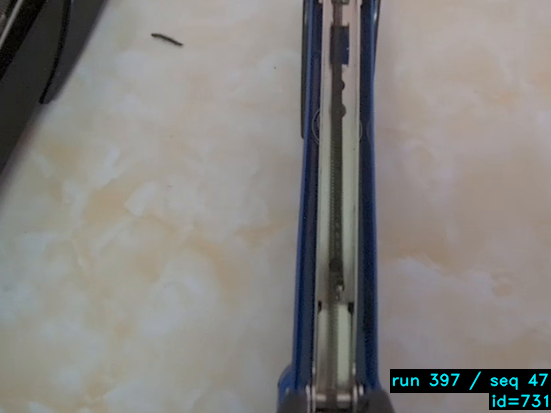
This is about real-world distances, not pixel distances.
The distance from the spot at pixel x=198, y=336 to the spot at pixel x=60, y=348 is 44 mm.
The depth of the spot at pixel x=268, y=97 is 173 mm.
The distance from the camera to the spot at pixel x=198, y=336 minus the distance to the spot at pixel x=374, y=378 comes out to 30 mm.
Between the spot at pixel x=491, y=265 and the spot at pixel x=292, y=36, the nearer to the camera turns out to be the spot at pixel x=491, y=265.
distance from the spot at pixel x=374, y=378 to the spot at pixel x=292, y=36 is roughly 123 mm
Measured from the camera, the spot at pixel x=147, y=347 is 157 mm away.
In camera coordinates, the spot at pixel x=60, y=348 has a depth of 159 mm.
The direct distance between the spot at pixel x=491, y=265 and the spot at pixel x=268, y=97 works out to 101 mm.
